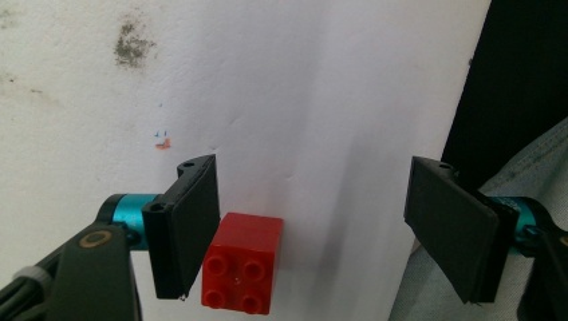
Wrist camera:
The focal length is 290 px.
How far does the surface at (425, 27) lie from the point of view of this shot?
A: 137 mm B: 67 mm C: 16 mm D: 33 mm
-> A
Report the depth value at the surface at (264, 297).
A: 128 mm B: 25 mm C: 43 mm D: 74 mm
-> A
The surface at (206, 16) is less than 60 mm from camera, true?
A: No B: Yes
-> A
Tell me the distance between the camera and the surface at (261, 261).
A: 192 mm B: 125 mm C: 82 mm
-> B
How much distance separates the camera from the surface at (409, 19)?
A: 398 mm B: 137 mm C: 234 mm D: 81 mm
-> B
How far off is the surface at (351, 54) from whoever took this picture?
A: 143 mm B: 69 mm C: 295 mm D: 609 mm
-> A
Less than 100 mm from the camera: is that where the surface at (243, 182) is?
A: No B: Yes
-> A
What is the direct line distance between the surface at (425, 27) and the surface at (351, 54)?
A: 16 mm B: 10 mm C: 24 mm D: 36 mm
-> D
